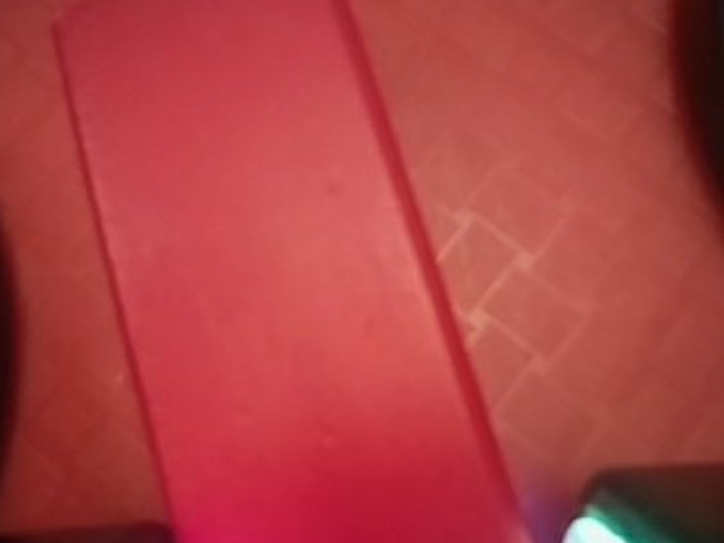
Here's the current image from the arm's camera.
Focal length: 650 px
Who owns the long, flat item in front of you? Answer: I can't tell who owns it from this photo.
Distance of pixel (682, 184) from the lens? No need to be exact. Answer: It's about 7 cm away.
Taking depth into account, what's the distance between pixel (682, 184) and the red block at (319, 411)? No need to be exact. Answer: About 5 cm.
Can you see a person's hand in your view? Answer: No, there is no person's hand in view.
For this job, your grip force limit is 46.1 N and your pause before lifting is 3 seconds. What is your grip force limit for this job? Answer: My grip force limit for this job is 46.1 N.
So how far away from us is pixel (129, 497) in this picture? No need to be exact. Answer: Approximately 7 cm.
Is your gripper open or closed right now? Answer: It looks open.
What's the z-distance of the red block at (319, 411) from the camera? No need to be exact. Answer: Its depth is about 5 cm.
